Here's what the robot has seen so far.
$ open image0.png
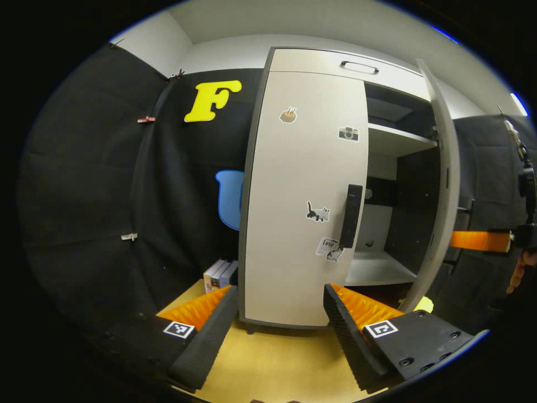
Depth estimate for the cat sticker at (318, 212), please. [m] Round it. approx. 0.38 metres
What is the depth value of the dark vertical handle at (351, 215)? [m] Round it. approx. 0.33 metres
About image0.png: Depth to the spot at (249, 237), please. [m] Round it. approx. 0.41 metres
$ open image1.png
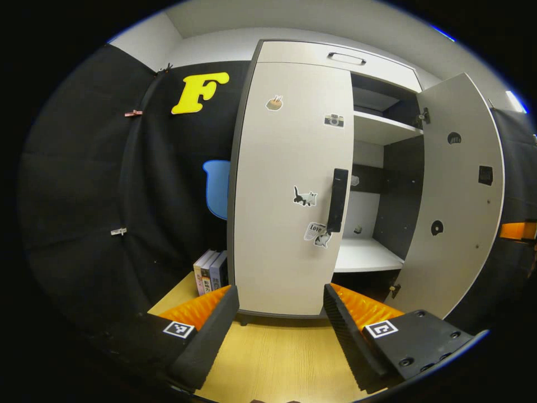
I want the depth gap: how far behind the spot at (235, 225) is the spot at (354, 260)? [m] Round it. approx. 0.07 metres
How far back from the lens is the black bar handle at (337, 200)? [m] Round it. approx. 0.35 metres
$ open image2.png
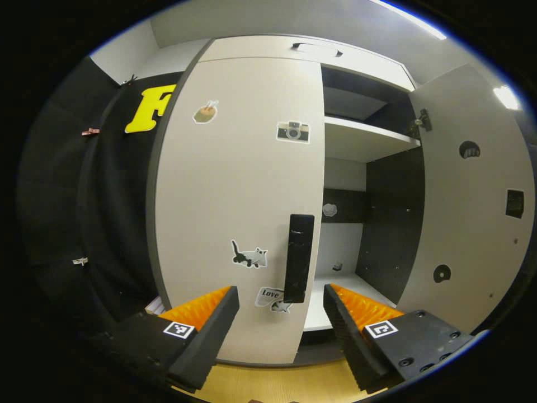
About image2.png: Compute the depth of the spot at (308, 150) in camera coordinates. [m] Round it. approx. 0.25 metres
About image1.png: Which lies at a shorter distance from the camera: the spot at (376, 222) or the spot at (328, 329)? the spot at (328, 329)
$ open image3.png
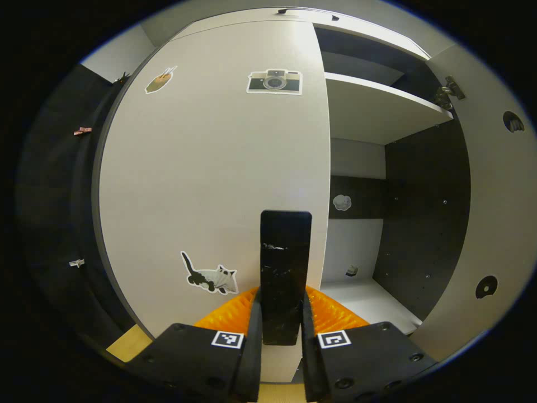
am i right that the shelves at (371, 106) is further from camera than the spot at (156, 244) yes
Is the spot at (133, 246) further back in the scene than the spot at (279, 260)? yes
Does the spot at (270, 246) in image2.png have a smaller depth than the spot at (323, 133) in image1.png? yes
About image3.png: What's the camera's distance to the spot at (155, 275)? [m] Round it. approx. 0.15 metres
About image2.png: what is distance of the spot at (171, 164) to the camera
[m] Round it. approx. 0.24 metres
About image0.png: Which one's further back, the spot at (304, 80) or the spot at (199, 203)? the spot at (199, 203)
